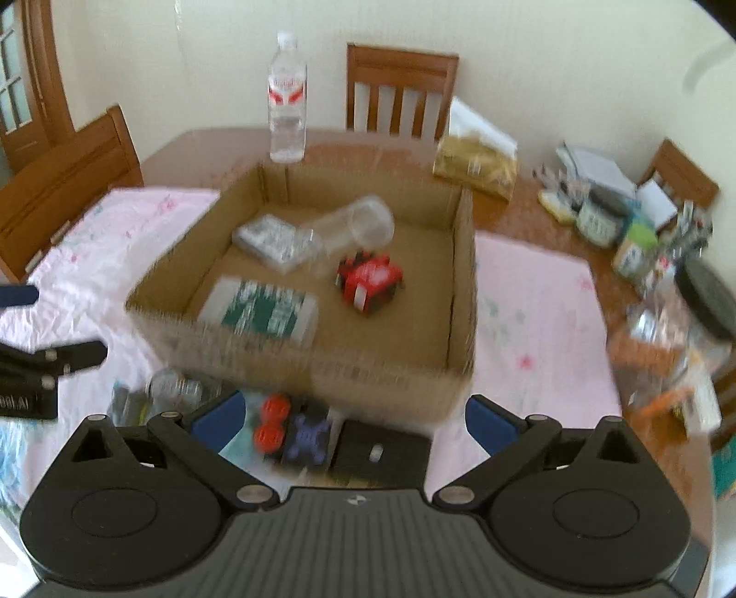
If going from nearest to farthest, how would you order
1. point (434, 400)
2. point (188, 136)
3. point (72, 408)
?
point (434, 400) < point (72, 408) < point (188, 136)

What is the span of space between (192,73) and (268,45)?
37.4 centimetres

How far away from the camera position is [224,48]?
96.1cm

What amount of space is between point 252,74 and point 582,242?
1.288 meters

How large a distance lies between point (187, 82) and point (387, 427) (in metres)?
1.564

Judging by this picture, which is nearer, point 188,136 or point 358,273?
point 358,273

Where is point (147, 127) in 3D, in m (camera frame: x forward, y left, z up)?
(1.258, 1.030, 0.928)

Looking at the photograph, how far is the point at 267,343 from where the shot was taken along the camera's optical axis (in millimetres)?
202

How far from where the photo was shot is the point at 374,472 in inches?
8.64

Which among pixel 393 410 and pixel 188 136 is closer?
pixel 393 410

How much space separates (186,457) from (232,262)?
296mm

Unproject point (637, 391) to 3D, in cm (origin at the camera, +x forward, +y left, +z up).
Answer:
(24.3, -27.1, -7.3)

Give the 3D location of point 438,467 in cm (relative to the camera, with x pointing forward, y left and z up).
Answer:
(22.9, -5.9, -11.1)

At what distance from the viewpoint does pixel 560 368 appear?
0.285 meters

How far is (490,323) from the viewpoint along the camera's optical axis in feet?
1.042

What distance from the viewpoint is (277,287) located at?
12.24 inches

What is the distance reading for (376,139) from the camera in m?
0.596

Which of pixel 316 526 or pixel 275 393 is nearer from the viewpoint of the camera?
pixel 316 526

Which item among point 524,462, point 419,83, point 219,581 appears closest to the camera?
point 219,581

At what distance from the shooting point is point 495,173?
1.497 ft

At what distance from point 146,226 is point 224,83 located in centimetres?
110.6

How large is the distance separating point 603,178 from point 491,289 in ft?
3.107

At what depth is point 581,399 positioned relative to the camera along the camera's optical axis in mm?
263
